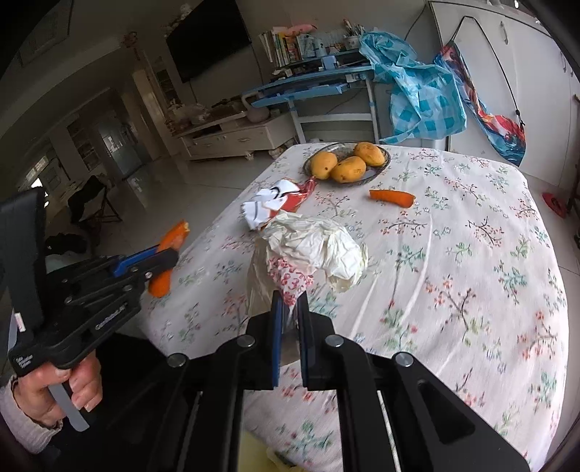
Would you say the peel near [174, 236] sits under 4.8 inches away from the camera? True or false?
False

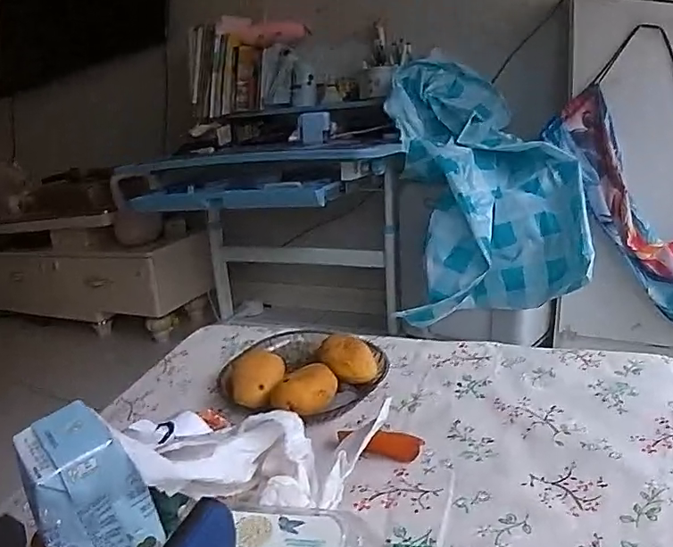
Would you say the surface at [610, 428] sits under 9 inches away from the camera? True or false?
False

